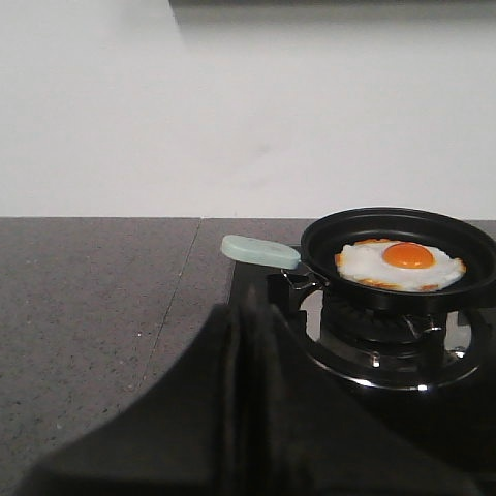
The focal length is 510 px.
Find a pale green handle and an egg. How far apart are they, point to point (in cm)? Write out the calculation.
Pale green handle: at (242, 248), depth ≈ 37.7 cm
Egg: at (389, 264), depth ≈ 43.6 cm
Offset in the image plane ≈ 12.6 cm
Depth offset = 43.6 − 37.7 = 5.9 cm
Distance = √(offset in the image plane² + depth offset²) = √(12.6² + 5.9²) = 13.9 cm
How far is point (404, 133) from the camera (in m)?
0.669
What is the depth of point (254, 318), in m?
0.114
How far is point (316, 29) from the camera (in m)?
0.619
